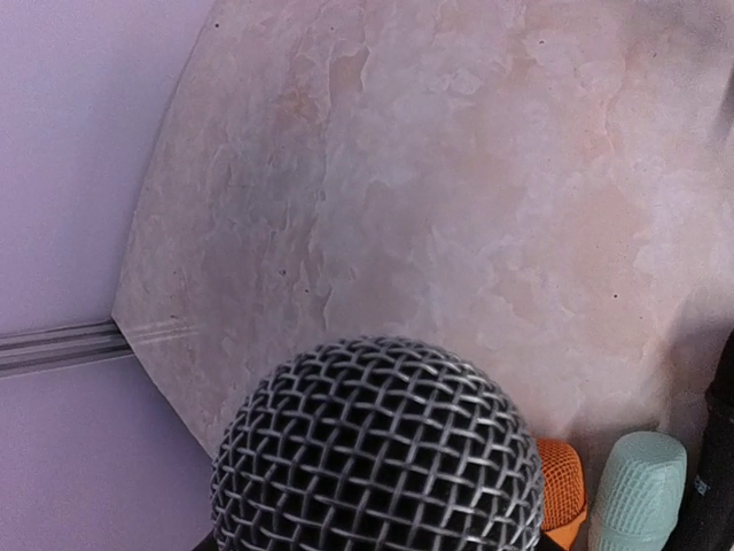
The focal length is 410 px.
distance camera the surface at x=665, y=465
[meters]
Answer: 0.12 meters
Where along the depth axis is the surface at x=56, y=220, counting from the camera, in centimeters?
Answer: 31 centimeters
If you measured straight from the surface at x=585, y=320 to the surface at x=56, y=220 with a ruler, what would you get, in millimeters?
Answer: 429 millimeters
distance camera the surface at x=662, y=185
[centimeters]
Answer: 15 centimeters
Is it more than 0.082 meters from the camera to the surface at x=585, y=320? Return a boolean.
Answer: True
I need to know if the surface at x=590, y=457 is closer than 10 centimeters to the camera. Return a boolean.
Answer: False
